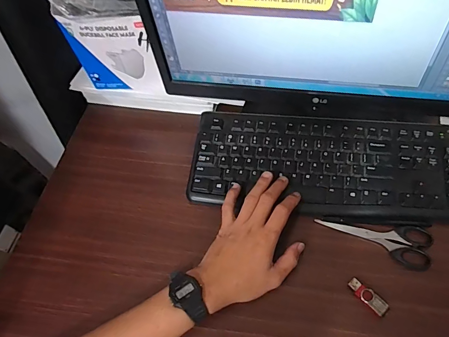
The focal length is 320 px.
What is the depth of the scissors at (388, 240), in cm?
43.4
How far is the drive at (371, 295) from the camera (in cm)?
39.8
